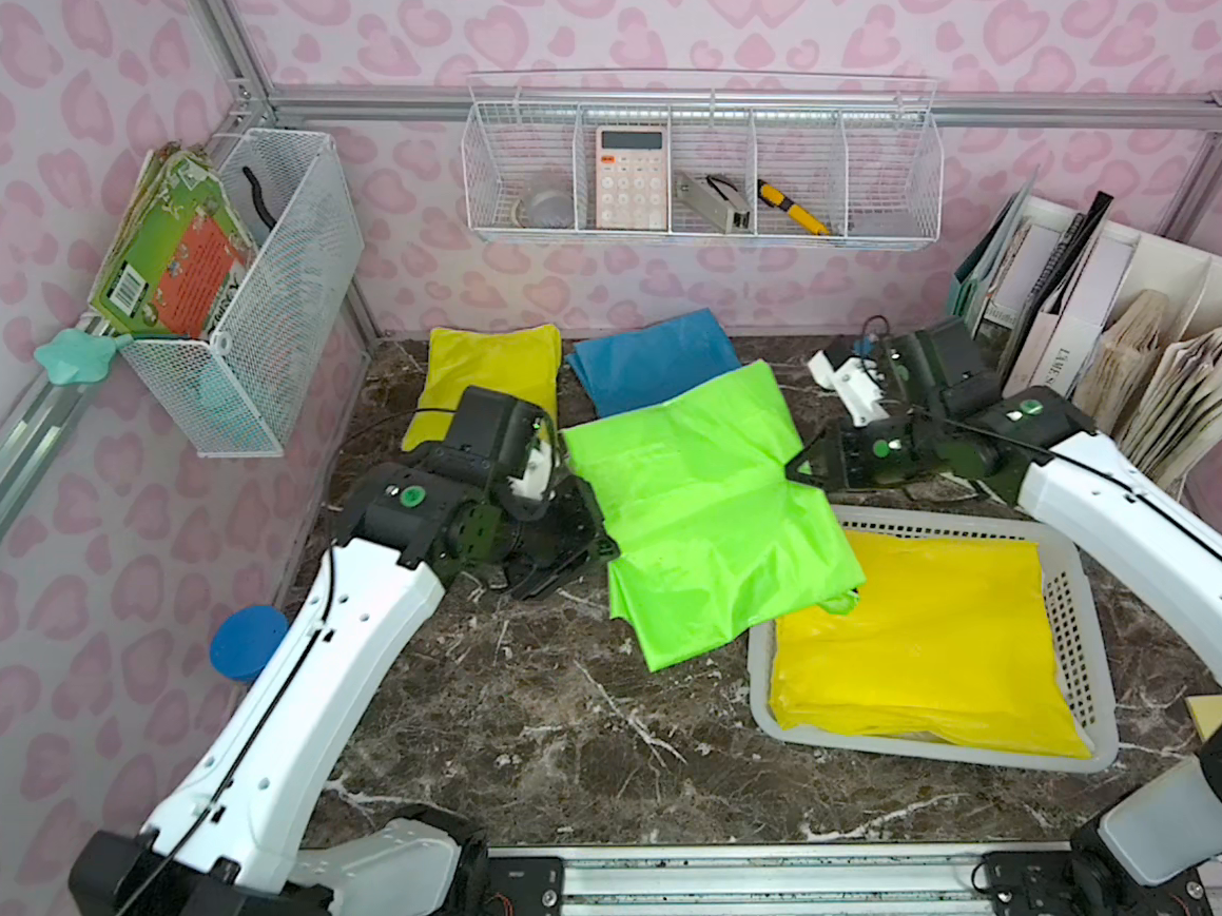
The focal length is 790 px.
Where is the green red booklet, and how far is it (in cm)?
(182, 245), 74.8 cm
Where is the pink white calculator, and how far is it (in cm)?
(631, 157), 96.6 cm
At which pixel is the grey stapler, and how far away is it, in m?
(725, 208), 0.908 m
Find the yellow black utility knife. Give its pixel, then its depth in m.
(771, 193), 1.011 m
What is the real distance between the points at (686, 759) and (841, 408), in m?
0.42
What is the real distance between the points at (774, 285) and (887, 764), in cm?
68.3
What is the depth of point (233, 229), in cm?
82.2
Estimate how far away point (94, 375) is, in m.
0.64
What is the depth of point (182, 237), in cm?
74.6
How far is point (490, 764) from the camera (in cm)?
83.5
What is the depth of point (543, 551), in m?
0.63
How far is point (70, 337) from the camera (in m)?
0.65
